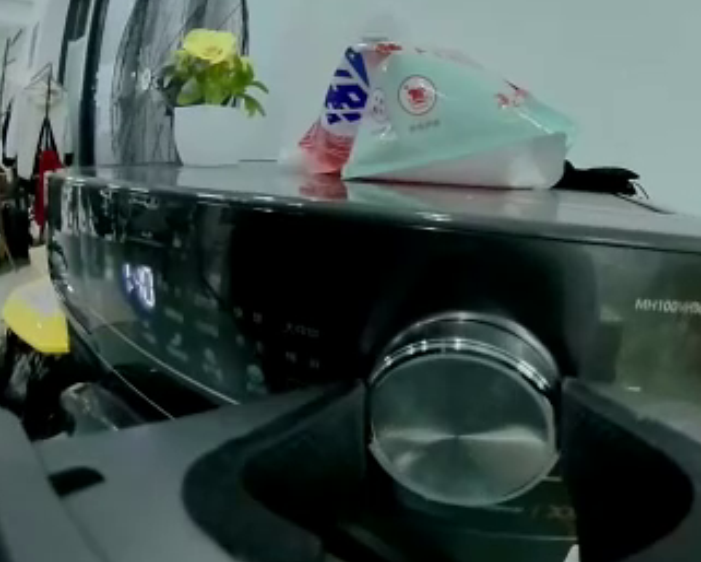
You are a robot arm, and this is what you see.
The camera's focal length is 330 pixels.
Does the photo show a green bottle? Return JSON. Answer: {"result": false}
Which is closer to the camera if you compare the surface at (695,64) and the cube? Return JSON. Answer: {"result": null}
Find a round brushed-metal dial. Give the pixel, then the depth in cm. Return JSON. Answer: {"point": [466, 414], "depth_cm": 9}
